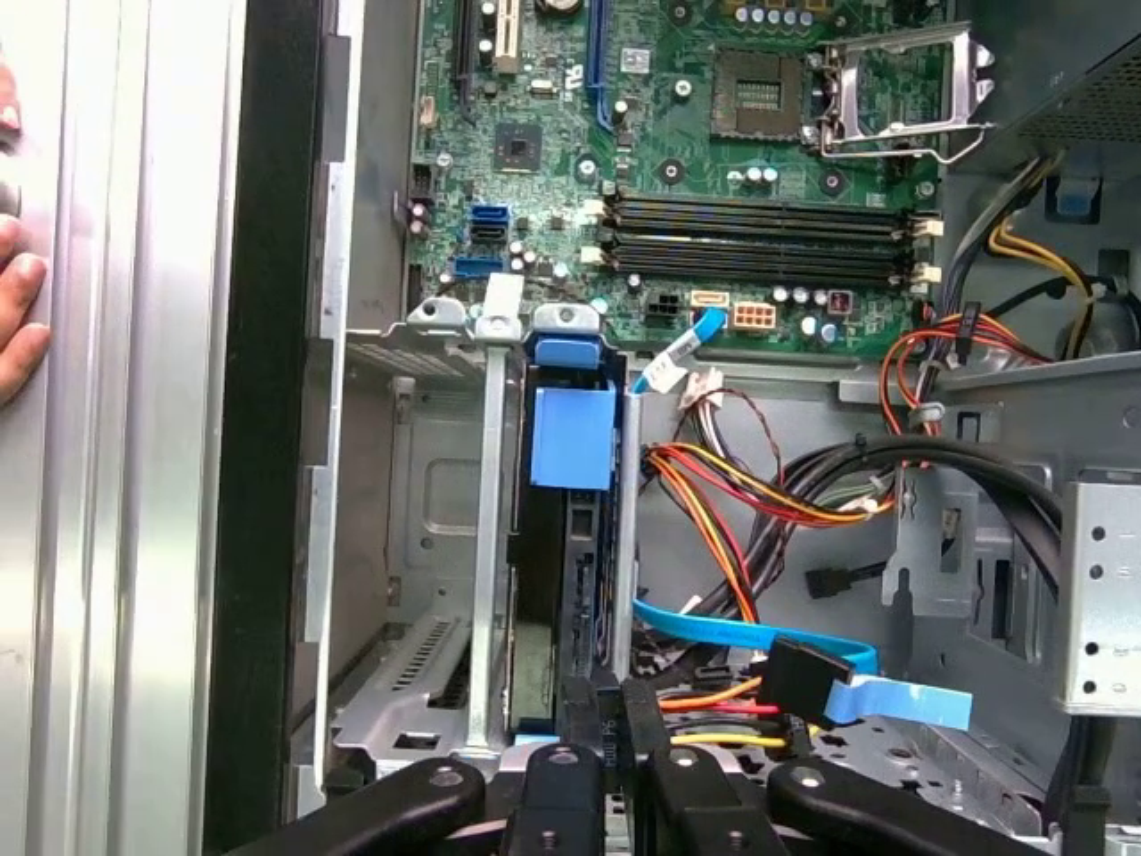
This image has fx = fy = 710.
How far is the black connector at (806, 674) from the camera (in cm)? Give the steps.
Physical span ≈ 1.5 cm
Edges: (793, 714), (815, 648)
Span in the image = sqrt((815 - 793)^2 + (714 - 648)^2) = 70 px
Distance = focal length * physical span / span in the image = 710 * 1.5 / 70 = 15.2 cm
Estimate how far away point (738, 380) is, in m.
0.34
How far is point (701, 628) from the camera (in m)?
0.23
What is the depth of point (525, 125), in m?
0.33
